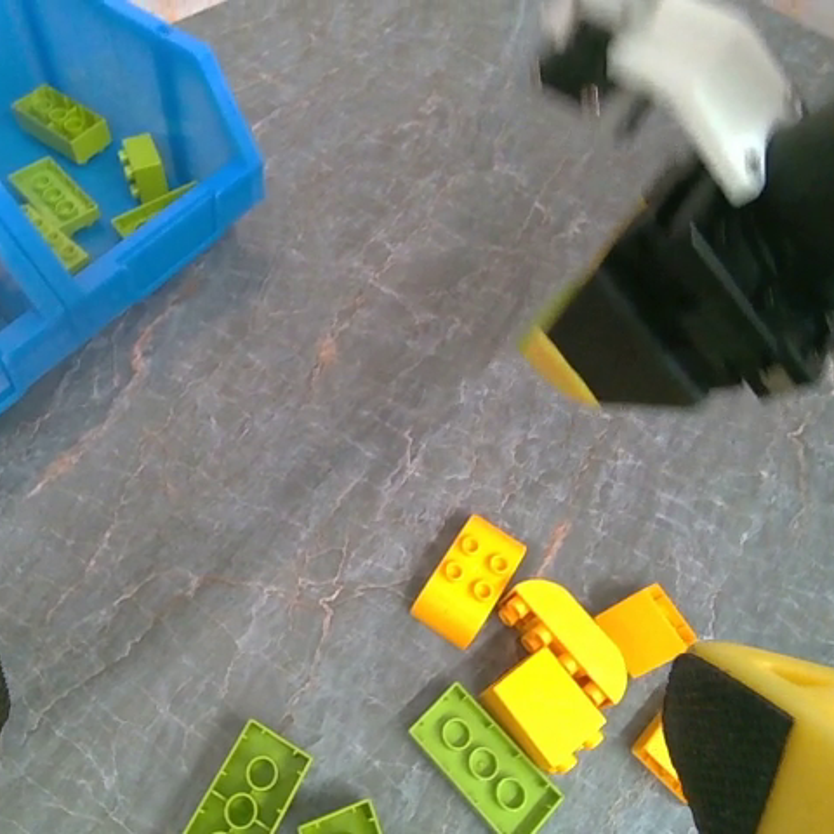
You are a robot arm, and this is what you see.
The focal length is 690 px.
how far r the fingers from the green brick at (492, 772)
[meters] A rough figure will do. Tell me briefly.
Close to 0.25 metres.

